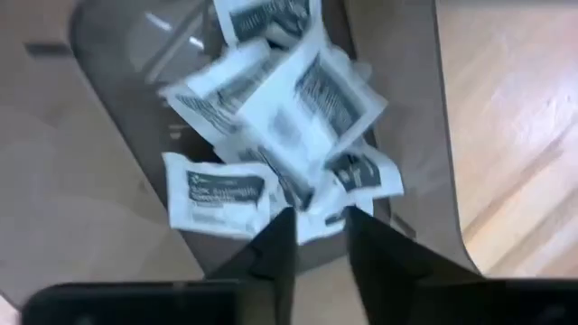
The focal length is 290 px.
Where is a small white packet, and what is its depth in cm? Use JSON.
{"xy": [221, 194], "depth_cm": 14.0}
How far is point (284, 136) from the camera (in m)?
0.12
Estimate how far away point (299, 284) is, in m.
0.19
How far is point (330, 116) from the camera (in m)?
0.12
